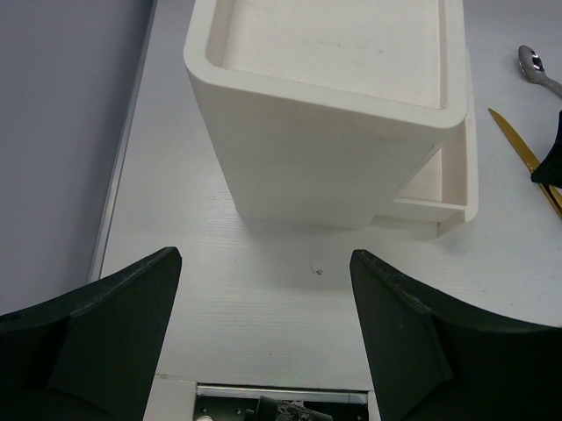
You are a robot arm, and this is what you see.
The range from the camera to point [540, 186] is 48 cm.
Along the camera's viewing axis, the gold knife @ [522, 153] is 50 cm out.
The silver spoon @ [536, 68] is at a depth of 53 cm.
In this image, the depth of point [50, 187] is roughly 40 cm.
